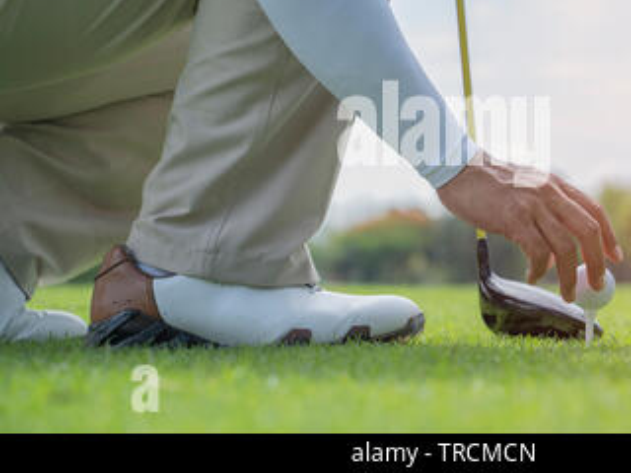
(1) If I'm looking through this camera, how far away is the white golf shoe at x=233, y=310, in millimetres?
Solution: I'd say 1209 millimetres.
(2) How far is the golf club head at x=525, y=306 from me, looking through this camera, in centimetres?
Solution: That's 133.1 centimetres.
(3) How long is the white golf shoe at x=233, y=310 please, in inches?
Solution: 10.9 inches.
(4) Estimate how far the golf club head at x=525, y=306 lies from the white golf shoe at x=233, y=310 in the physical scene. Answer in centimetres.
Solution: Just about 28.1 centimetres.
